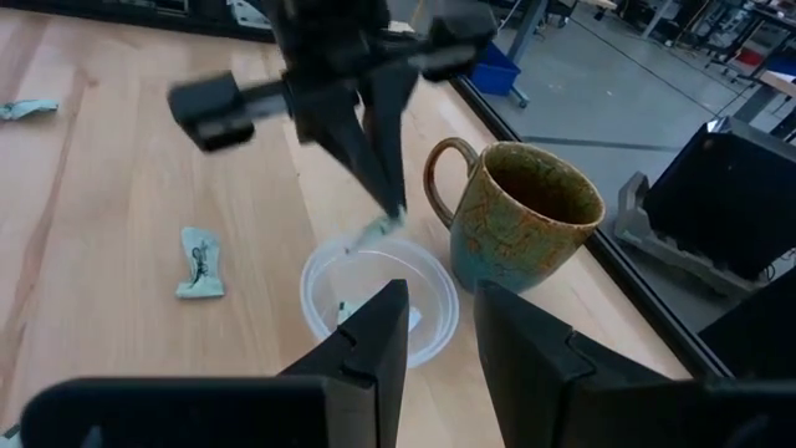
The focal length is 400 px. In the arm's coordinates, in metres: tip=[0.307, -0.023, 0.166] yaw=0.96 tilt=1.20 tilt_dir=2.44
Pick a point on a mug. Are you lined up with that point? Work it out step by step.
Mug: pixel (516, 230)
Where the gripper would land if lowered vertically: below the picture
Gap right in the picture ≈ 0.090 m
Gap up in the picture ≈ 0.134 m
Picture right, in the arm's axes = (cos(yaw), sin(yaw)) = (cos(0.96), sin(0.96)) = (0.574, 0.819)
Picture up, in the arm's axes = (-sin(yaw), cos(yaw)) = (-0.819, 0.574)
Move = gap right × picture right + gap up × picture up = 0.090 × (0.574, 0.819) + 0.134 × (-0.819, 0.574) = (-0.058, 0.151) m
Goal = tip + move = (0.307, -0.023) + (-0.058, 0.151) = (0.249, 0.128) m
Distance to move = √((-0.058)² + 0.151²) = 0.162 m
Lined up (within 0.02 m)? 0.162 ≥ 0.02, so no
